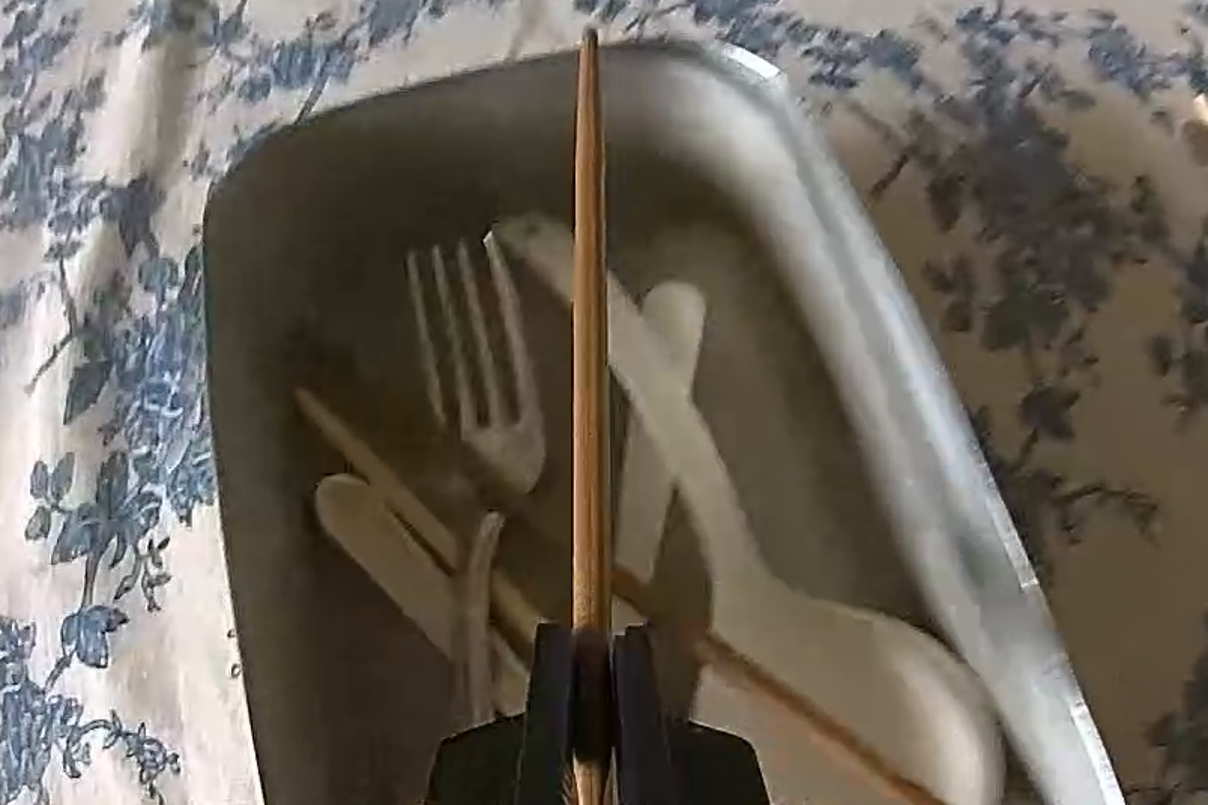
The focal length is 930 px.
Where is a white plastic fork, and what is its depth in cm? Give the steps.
Location: (490, 403)
Endpoints: (426, 381), (527, 360)
Size in pixels = √((527 − 426)² + (381 − 360)²) = 103 px
Real size ≈ 2.4 cm
Depth = focal length × real size / size in pixels = 930 × 2.4 / 103 = 21.7 cm
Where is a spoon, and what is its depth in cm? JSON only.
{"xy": [882, 675], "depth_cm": 16.7}
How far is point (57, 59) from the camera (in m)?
0.276
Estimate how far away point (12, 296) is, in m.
0.229
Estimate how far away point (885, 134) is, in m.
0.243
